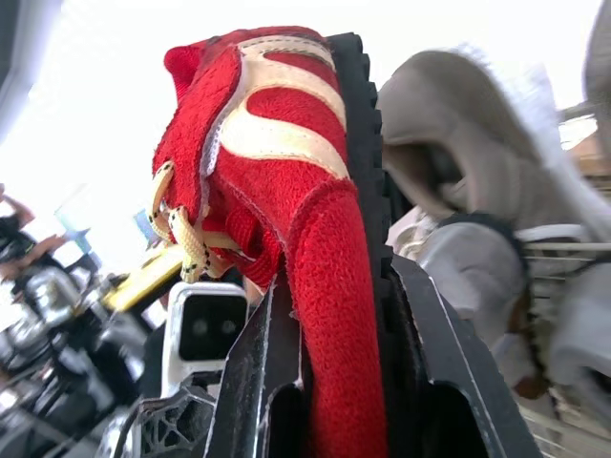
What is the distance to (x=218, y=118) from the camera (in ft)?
0.27

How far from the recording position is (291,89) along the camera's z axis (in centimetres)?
8.4

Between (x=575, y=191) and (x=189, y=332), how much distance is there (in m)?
0.23

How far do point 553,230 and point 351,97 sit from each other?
0.483 feet

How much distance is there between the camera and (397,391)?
0.207ft

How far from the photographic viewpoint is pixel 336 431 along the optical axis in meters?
0.06

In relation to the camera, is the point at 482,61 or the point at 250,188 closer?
the point at 250,188

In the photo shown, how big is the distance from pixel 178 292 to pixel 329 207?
201 mm

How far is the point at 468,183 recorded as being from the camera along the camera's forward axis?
0.21 metres

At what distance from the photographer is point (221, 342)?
0.24 m

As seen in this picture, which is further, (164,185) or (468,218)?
(468,218)

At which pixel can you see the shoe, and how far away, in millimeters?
[325, 287], 59 millimeters

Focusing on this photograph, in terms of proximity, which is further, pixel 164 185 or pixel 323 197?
pixel 164 185

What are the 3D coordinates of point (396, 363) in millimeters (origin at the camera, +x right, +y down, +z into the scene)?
(16, 23, 65)

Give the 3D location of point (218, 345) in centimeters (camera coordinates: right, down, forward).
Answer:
(-5.4, 7.3, 23.5)

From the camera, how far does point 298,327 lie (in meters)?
0.07

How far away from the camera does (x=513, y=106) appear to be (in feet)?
0.66

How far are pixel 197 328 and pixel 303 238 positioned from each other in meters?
0.19
